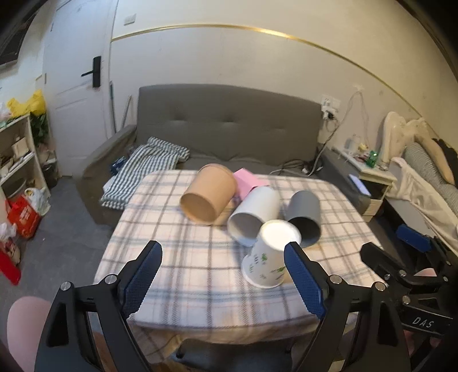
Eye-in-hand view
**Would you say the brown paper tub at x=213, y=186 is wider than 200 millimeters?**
Nope.

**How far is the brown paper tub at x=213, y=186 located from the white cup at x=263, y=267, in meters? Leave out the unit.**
0.155

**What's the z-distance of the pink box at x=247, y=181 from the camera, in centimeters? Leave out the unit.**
35.4

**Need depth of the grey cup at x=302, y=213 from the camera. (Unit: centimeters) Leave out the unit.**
26.4

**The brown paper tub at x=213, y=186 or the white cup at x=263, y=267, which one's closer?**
white cup

